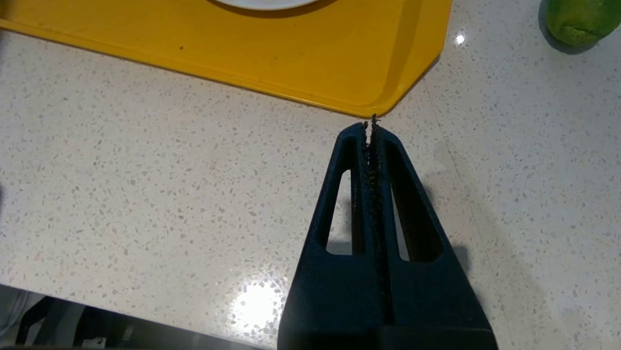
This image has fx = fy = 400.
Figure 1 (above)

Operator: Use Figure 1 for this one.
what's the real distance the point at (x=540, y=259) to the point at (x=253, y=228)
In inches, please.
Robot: 8.9 in.
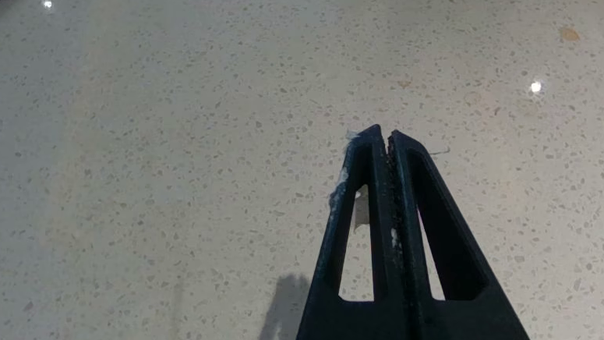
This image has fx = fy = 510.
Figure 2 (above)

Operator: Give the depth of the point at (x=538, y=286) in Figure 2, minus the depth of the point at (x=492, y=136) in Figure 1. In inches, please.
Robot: -1.7 in.
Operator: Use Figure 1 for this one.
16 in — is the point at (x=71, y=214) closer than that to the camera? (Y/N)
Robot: Y.
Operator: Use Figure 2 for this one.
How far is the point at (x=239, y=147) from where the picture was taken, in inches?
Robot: 13.6 in.
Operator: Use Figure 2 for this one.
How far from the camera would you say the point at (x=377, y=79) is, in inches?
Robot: 14.3 in.
